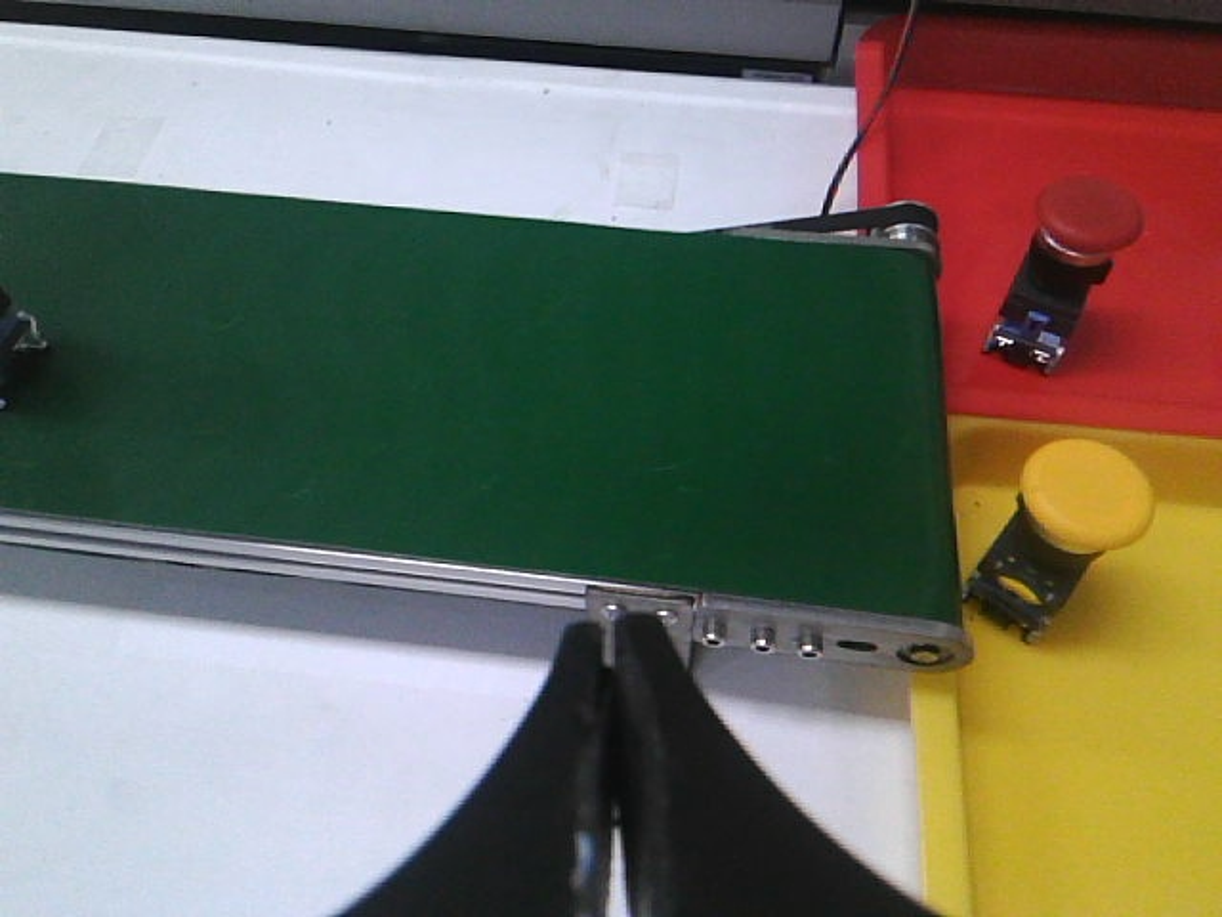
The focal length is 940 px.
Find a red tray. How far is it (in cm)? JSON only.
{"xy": [1003, 106], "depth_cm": 50.4}
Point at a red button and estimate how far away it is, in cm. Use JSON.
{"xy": [1089, 214], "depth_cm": 35.1}
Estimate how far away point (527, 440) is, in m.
0.311
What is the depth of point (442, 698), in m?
0.337
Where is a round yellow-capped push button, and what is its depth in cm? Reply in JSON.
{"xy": [1089, 497], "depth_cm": 28.6}
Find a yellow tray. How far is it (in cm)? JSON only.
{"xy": [1072, 749], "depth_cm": 31.9}
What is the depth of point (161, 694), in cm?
34.0
